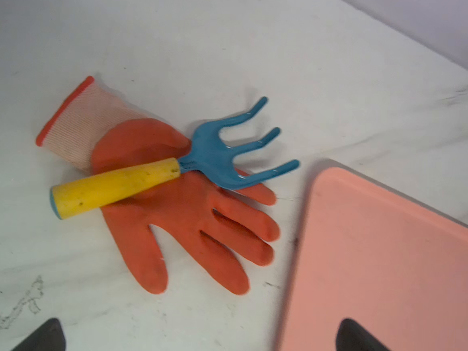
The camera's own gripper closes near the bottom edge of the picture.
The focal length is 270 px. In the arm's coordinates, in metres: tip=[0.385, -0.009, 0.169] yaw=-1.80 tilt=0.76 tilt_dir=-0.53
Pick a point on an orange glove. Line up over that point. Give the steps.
Orange glove: pixel (198, 211)
Spot straight below the gripper: (157, 288)
Error right in the picture ≈ 0.030 m
Error up in the picture ≈ 0.059 m
Picture right, in the arm's axes = (cos(yaw), sin(yaw)) = (cos(-1.80), sin(-1.80)) = (-0.227, -0.974)
Picture up, in the arm's axes = (-sin(yaw), cos(yaw)) = (0.974, -0.227)
Move = error right × picture right + error up × picture up = 0.030 × (-0.227, -0.974) + 0.059 × (0.974, -0.227) = (0.051, -0.043) m
Target = tip + move = (0.385, -0.009) + (0.051, -0.043) = (0.436, -0.052) m
Distance to move = √(0.051² + (-0.043)²) = 0.067 m
Lined up before moving (within 0.02 m)? 0.067 ≥ 0.02, so no
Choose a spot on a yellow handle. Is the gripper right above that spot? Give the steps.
Yellow handle: pixel (77, 196)
Spot straight below the gripper: (157, 288)
Error right in the picture ≈ -0.064 m
Error up in the picture ≈ 0.064 m
Picture right, in the arm's axes = (cos(yaw), sin(yaw)) = (cos(-1.80), sin(-1.80)) = (-0.227, -0.974)
Picture up, in the arm's axes = (-sin(yaw), cos(yaw)) = (0.974, -0.227)
Move = error right × picture right + error up × picture up = -0.064 × (-0.227, -0.974) + 0.064 × (0.974, -0.227) = (0.077, 0.048) m
Target = tip + move = (0.385, -0.009) + (0.077, 0.048) = (0.462, 0.039) m
Distance to move = √(0.077² + 0.048²) = 0.091 m
Lined up (within 0.02 m)? 0.091 ≥ 0.02, so no
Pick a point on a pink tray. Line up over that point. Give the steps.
Pink tray: pixel (393, 268)
Spot straight below the gripper: (157, 288)
Error right in the picture ≈ 0.259 m
Error up in the picture ≈ 0.011 m
Picture right, in the arm's axes = (cos(yaw), sin(yaw)) = (cos(-1.80), sin(-1.80)) = (-0.227, -0.974)
Picture up, in the arm's axes = (-sin(yaw), cos(yaw)) = (0.974, -0.227)
Move = error right × picture right + error up × picture up = 0.259 × (-0.227, -0.974) + 0.011 × (0.974, -0.227) = (-0.048, -0.255) m
Target = tip + move = (0.385, -0.009) + (-0.048, -0.255) = (0.337, -0.264) m
Distance to move = √((-0.048)² + (-0.255)²) = 0.259 m
Lined up before moving (within 0.02 m)? 0.259 ≥ 0.02, so no
